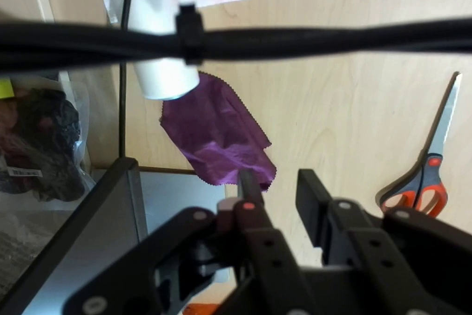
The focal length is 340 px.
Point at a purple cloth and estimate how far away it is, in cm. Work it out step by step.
Position in the image: (213, 130)
Edge pixels: (189, 163), (252, 117)
Size in pixels = √((252 − 189)² + (163 − 117)²) = 78 px
Real size ≈ 10.7 cm
Distance = focal length × real size ÷ size in pixels = 340 × 10.7 ÷ 78 = 46.6 cm
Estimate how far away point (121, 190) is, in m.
0.259
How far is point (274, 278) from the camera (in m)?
0.083
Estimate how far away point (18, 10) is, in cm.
38.1
